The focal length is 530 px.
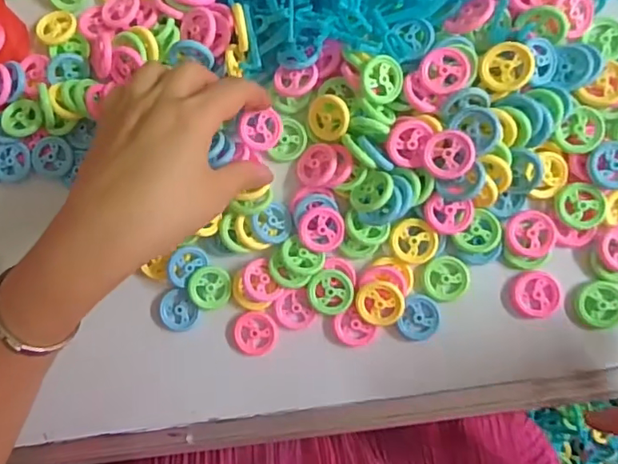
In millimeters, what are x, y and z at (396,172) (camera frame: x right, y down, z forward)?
(54, -39, 356)

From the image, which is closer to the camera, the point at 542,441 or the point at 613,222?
the point at 613,222

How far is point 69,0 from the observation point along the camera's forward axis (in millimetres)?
358

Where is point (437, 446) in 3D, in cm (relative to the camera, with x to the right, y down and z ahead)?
(9.0, 15.5, 40.8)

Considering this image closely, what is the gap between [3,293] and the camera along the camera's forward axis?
26.0cm

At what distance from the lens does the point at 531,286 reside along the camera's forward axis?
1.215 feet

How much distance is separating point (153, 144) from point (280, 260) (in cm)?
12.7

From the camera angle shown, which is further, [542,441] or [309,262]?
[542,441]

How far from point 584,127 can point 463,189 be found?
0.278 feet

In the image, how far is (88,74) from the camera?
14.01 inches

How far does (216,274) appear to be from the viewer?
0.358 metres

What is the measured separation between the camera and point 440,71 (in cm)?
35.0

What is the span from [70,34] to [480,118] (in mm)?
282

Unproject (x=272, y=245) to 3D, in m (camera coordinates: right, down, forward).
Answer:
(-0.026, 0.009, 0.359)

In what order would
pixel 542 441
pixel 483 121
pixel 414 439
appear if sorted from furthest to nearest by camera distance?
pixel 542 441 → pixel 414 439 → pixel 483 121

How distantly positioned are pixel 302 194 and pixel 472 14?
155 mm

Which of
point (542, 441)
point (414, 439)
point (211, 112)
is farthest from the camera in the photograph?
point (542, 441)

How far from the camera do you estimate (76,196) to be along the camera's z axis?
10.33 inches

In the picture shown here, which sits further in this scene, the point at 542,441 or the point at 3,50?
the point at 542,441

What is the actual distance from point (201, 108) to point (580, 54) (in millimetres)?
246

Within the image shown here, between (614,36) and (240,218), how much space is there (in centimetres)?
26.8

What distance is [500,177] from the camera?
13.90 inches

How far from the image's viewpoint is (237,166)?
1.038 feet
